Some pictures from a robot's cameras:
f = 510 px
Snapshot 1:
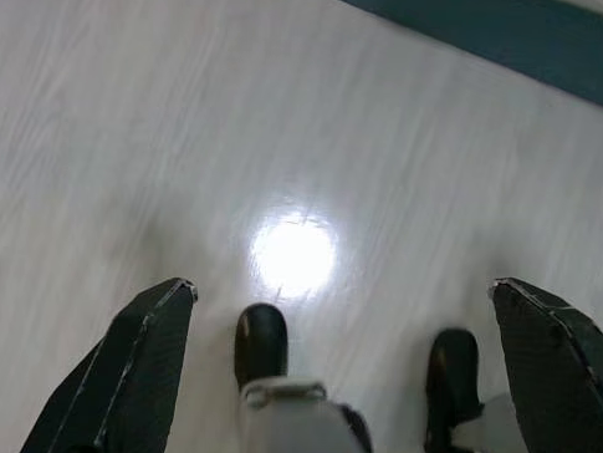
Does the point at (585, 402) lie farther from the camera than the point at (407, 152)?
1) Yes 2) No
2) No
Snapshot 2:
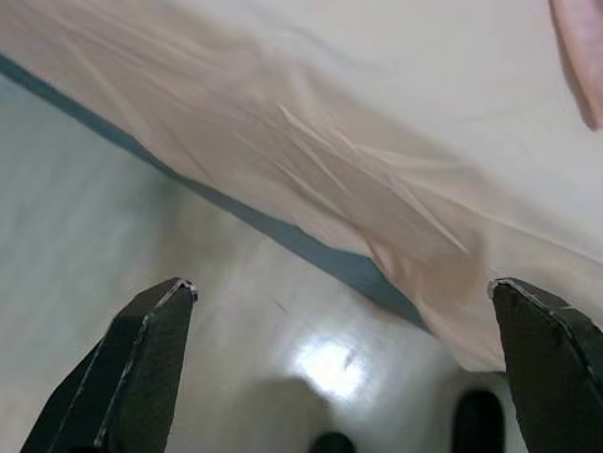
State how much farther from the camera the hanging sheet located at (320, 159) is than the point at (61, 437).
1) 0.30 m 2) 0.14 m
1) 0.30 m
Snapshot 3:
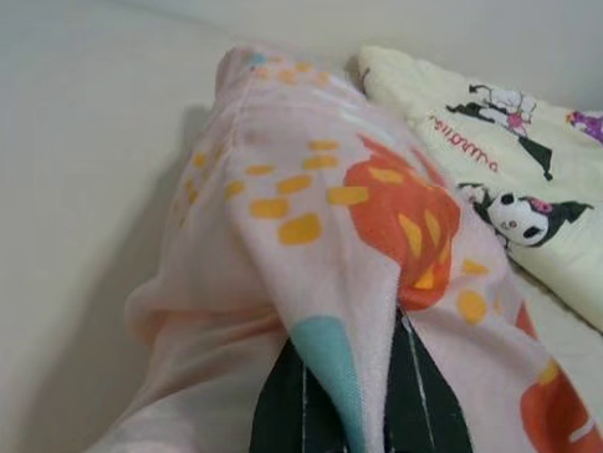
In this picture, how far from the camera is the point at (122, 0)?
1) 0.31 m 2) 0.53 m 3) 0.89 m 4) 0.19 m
3) 0.89 m
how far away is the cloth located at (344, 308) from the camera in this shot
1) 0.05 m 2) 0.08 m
2) 0.08 m
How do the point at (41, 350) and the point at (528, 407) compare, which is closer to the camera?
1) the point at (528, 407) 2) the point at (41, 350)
1) the point at (528, 407)
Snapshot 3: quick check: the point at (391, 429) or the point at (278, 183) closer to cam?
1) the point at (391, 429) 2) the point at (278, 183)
1) the point at (391, 429)
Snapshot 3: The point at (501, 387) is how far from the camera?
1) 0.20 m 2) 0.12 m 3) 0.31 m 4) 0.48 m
2) 0.12 m
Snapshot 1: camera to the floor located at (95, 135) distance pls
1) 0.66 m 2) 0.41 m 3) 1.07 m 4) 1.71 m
1) 0.66 m
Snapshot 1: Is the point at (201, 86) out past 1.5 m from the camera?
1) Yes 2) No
2) No
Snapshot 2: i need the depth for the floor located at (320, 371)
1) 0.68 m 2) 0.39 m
1) 0.68 m
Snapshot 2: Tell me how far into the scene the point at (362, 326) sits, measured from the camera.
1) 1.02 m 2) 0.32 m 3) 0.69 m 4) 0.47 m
3) 0.69 m
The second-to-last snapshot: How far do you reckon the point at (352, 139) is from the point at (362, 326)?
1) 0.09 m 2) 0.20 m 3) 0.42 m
3) 0.42 m
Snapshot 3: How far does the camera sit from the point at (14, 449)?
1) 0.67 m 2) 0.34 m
2) 0.34 m
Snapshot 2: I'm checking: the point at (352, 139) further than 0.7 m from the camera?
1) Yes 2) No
2) No
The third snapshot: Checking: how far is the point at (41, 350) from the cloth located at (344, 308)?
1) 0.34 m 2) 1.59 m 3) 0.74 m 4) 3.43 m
1) 0.34 m
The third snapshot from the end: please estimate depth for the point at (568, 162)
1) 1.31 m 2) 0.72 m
2) 0.72 m
